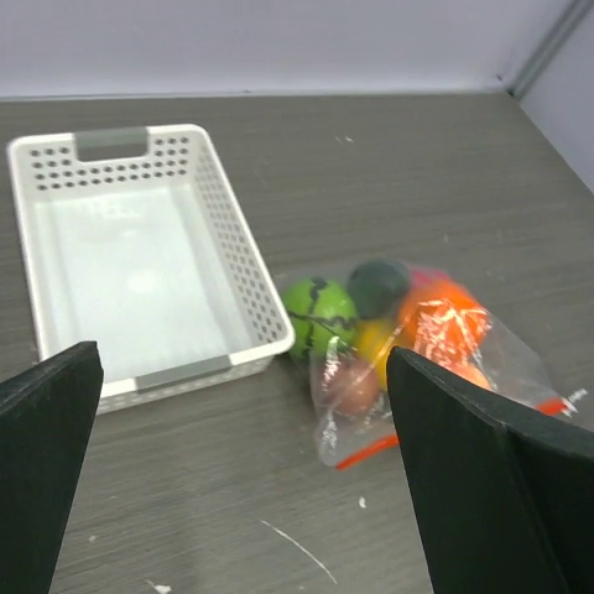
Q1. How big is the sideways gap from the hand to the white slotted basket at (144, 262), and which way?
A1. Left: 11.6 centimeters

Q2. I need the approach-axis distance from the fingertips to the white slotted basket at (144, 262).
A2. 28.8 centimeters

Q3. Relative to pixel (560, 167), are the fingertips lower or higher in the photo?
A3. Lower

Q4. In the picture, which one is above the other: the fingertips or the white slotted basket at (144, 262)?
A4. The white slotted basket at (144, 262)

